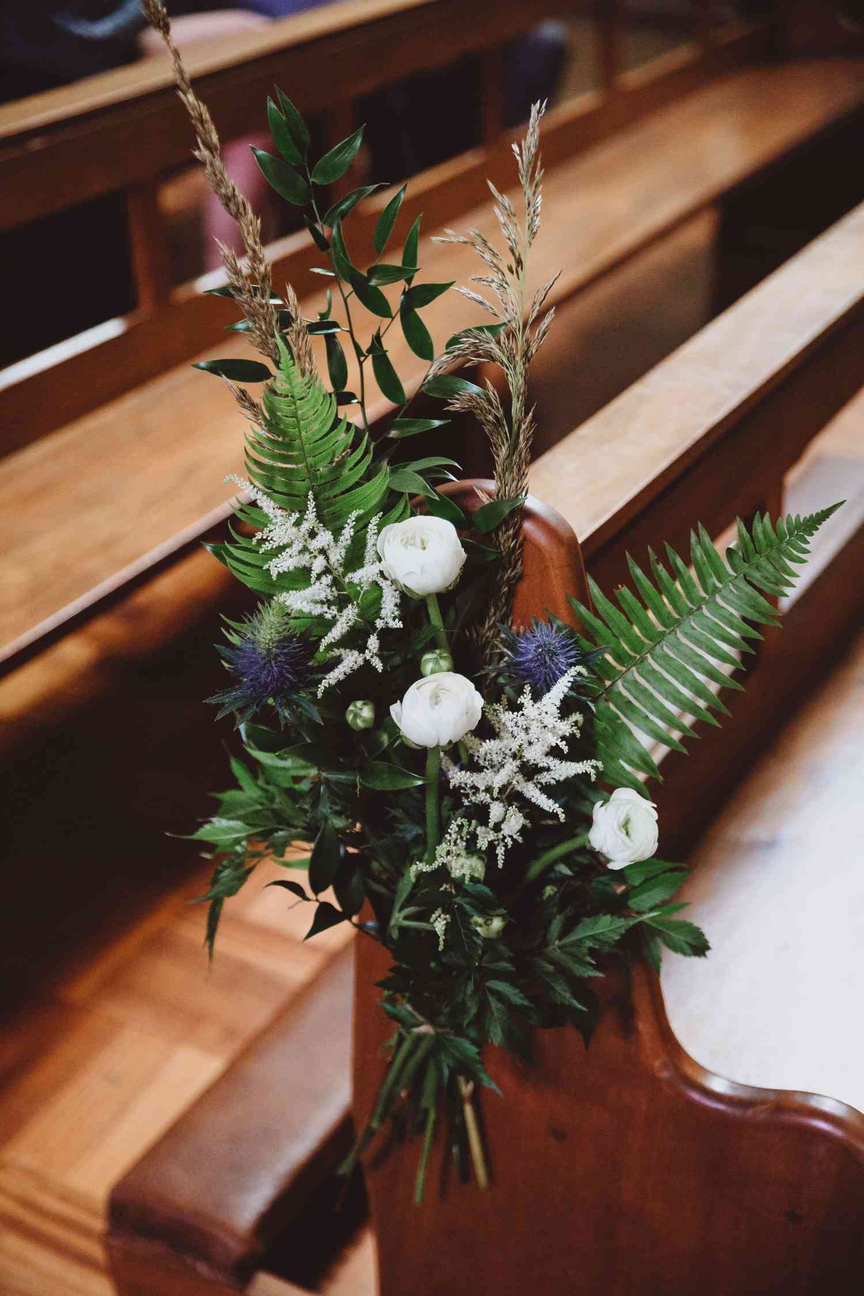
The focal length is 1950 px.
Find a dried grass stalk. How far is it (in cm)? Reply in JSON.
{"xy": [511, 363], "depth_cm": 98.0}
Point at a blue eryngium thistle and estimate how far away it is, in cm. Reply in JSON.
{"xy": [267, 666], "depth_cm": 100.6}
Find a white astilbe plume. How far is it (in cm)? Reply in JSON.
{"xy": [329, 578], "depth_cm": 100.4}
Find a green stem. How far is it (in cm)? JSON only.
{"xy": [345, 304], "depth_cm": 101.4}
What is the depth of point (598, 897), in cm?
109.8
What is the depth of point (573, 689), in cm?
105.0
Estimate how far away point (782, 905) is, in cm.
145.2
